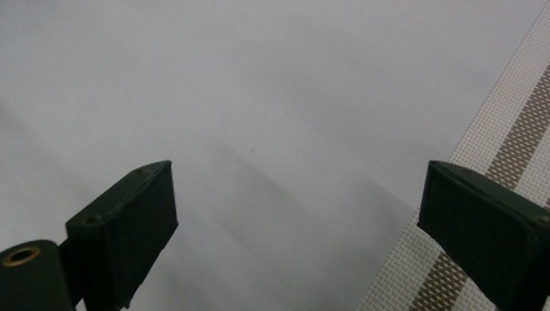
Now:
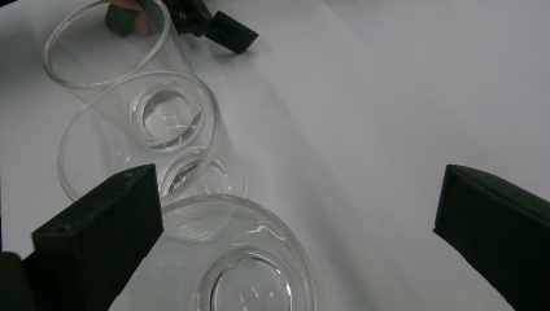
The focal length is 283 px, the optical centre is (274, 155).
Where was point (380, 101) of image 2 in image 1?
[150, 72]
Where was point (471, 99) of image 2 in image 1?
[261, 34]
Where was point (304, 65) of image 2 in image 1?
[42, 55]
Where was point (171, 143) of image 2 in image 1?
out of view
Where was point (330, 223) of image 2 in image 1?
hidden
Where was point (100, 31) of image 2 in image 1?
out of view
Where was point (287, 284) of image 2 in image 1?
out of view
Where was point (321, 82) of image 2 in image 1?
[68, 71]
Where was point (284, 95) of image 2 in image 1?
[16, 106]
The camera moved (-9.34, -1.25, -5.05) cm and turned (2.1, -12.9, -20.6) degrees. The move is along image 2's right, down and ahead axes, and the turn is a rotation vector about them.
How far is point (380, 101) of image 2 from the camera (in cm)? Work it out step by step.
In image 1: (150, 72)
Lens distortion: small
Without the rotation = (150, 72) rotated by (-2.1, 12.9, 20.6) degrees = (252, 63)
Disparity in x = 252 − 380 = -128 px
Pixels from centre = 252 − 274 = -22 px
Depth = (focal length × move right − pixels from centre × move ahead) ÷ disparity = (283 × (-9.34) − (-22) × (-5.05)) ÷ (-128) = (-2643.22 − 111.1) ÷ (-128) = -2754.32 ÷ (-128) = 21.5 cm
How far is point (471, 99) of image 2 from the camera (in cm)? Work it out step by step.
In image 1: (261, 34)
Lens distortion: small
Without the rotation = (261, 34) rotated by (-2.1, 12.9, 20.6) degrees = (366, 57)
Disparity in x = 366 − 471 = -105 px
Pixels from centre = 366 − 274 = 92 px
Depth = (focal length × move right − pixels from centre × move ahead) ÷ disparity = (283 × (-9.34) − 92 × (-5.05)) ÷ (-105) = (-2643.22 − (-464.6)) ÷ (-105) = -2178.62 ÷ (-105) = 20.7 cm
